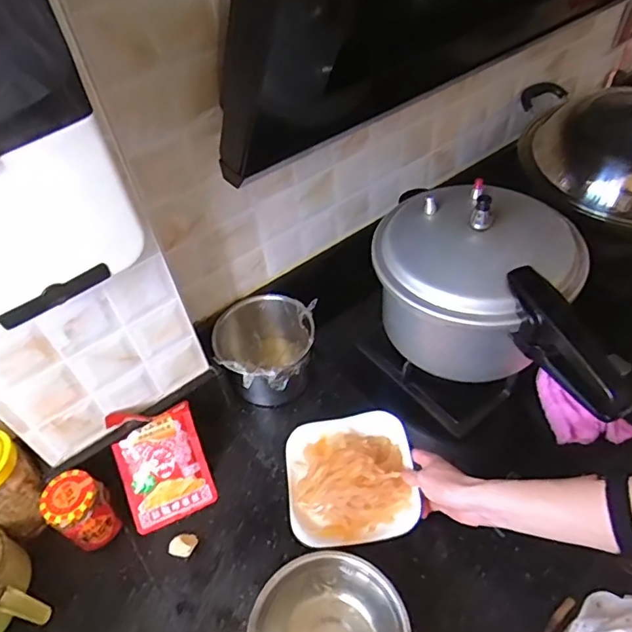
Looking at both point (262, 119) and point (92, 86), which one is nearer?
point (92, 86)

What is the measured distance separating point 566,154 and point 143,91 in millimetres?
692

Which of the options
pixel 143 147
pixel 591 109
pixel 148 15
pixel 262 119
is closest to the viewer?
pixel 148 15

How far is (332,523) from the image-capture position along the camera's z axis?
68.2 centimetres

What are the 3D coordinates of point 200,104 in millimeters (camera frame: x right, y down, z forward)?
(-139, -253, 617)

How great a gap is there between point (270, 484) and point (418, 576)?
0.751ft

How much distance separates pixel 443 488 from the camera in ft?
1.992

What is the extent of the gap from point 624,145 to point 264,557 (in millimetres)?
838

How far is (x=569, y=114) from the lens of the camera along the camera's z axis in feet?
2.779

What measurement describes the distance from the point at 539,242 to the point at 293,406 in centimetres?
43.2

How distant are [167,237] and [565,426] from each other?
606 mm

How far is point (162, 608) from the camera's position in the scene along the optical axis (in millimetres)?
646

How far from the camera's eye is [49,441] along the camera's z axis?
25.52 inches

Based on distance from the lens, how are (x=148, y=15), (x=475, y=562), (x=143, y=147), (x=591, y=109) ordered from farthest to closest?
(x=591, y=109) → (x=475, y=562) → (x=143, y=147) → (x=148, y=15)

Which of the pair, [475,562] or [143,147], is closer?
[143,147]

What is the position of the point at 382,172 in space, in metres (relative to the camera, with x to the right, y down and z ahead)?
(0.117, -0.251, 0.907)

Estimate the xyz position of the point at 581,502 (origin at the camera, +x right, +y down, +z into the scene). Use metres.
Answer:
(0.260, 0.183, 0.513)

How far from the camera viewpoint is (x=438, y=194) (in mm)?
731

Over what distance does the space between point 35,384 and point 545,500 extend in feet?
1.877

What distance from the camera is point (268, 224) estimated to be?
801mm

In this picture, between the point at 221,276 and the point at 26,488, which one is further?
the point at 221,276

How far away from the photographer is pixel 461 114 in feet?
3.053

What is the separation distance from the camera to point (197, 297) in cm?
79.8
